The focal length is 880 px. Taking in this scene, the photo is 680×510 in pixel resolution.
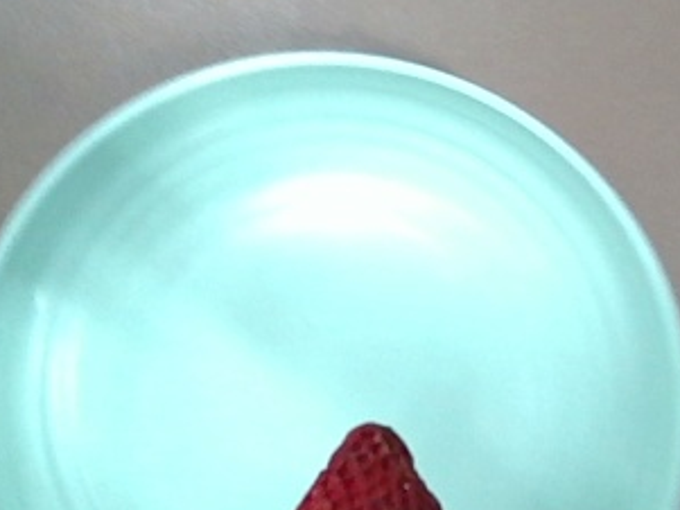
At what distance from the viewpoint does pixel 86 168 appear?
0.241m

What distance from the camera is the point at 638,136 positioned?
0.819 feet

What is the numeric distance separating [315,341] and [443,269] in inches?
1.70

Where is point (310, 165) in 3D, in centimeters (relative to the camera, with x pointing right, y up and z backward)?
(-0.8, 2.5, -25.1)

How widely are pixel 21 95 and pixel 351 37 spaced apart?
97mm

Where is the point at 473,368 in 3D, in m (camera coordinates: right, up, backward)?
(0.039, -0.034, -0.254)

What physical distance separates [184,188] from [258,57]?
4.3cm

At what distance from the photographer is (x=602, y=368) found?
24.6 cm

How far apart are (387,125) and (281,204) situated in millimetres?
38

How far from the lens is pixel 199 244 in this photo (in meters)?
0.257

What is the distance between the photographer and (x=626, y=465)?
24.3cm

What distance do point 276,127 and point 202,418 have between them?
88mm

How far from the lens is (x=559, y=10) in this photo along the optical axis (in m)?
0.249

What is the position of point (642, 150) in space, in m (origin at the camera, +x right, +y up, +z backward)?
(0.089, 0.031, -0.250)

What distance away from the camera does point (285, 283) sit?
257mm

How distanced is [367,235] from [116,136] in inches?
2.87

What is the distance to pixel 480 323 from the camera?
25.3cm

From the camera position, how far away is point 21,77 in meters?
0.264
